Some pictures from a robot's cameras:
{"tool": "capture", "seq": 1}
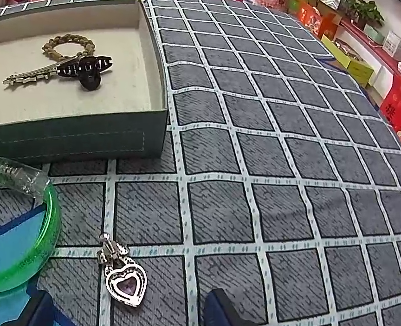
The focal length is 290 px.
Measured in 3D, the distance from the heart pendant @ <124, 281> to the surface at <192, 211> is 2.0 inches.
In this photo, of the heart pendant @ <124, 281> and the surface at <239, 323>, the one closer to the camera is the surface at <239, 323>.
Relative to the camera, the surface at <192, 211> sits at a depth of 5.9 inches.
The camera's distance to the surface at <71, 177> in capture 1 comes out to 5.8 inches.
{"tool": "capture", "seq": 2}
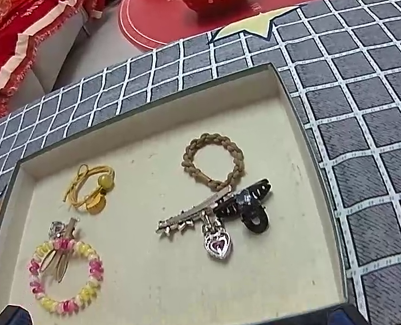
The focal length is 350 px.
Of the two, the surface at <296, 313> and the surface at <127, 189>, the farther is the surface at <127, 189>.
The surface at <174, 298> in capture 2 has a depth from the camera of 8.8 inches.
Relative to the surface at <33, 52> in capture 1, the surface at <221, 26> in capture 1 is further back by 4.2 inches.
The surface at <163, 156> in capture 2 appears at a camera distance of 12.4 inches.
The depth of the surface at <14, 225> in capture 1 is 4.8 inches.
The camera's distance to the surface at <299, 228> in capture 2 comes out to 8.8 inches.
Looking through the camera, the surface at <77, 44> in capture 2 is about 85.2 inches away.
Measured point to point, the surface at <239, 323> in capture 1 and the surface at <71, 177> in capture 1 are 4.6 inches apart.
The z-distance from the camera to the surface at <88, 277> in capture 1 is 4.5 inches.
